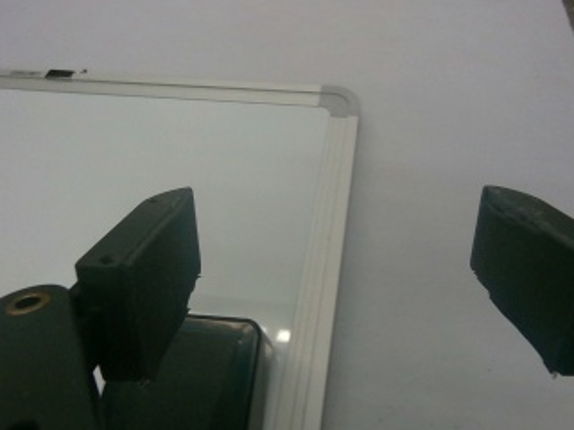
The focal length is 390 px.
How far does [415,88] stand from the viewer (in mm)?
248

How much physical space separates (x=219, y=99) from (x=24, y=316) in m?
0.201

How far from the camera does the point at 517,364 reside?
0.505 ft

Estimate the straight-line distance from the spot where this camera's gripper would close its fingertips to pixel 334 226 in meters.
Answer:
0.075

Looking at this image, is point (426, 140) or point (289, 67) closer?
point (426, 140)

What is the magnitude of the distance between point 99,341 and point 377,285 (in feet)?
0.428

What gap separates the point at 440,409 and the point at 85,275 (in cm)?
13.9

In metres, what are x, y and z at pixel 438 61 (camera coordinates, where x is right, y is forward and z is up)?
(0.104, 0.261, 0.105)

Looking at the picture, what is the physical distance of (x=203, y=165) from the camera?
0.723 ft

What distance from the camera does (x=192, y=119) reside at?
0.792 ft

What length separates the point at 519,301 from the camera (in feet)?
0.269

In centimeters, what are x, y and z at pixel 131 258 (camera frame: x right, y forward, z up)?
(-2.8, 7.1, -0.8)

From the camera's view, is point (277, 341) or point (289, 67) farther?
point (289, 67)

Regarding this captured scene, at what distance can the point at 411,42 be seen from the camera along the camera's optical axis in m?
0.276

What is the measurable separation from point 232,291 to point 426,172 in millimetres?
121

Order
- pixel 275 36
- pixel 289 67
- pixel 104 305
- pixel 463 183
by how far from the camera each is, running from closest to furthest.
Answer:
1. pixel 104 305
2. pixel 463 183
3. pixel 289 67
4. pixel 275 36

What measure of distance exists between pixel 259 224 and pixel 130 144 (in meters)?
0.099

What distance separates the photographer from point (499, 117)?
22.8cm

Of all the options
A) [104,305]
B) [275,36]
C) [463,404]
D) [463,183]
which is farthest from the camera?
[275,36]

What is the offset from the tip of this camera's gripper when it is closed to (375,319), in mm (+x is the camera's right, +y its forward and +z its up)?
(24, 58, -40)

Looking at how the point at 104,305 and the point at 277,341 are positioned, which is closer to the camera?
the point at 104,305

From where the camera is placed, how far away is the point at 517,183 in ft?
0.660

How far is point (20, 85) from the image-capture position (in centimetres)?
27.4

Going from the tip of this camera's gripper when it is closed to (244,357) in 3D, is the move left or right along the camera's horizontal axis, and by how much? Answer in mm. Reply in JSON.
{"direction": "left", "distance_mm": 29}

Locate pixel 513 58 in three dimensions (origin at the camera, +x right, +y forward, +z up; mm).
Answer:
(155, 256, 107)

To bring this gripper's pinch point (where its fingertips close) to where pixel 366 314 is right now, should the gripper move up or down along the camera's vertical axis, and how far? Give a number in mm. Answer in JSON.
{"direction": "down", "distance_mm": 38}

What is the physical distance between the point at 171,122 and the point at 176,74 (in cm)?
5.5
